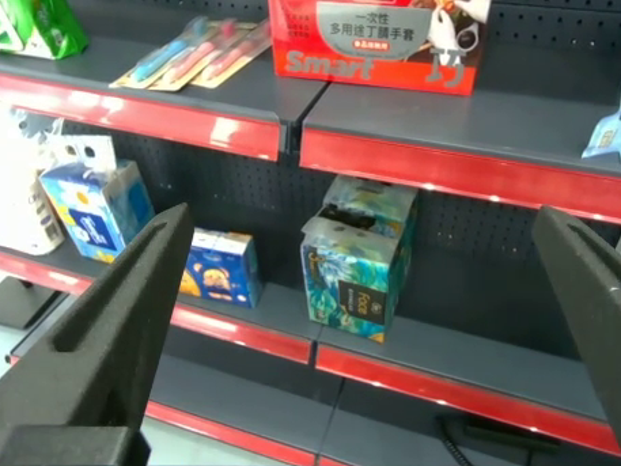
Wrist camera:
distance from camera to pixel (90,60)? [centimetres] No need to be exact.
About 58 centimetres.
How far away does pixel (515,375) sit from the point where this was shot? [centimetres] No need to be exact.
Looks like 67 centimetres.
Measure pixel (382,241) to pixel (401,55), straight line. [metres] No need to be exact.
The distance is about 0.24 metres.
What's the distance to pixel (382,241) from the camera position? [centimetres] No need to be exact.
Roughly 61 centimetres from the viewpoint.
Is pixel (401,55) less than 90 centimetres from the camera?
Yes.
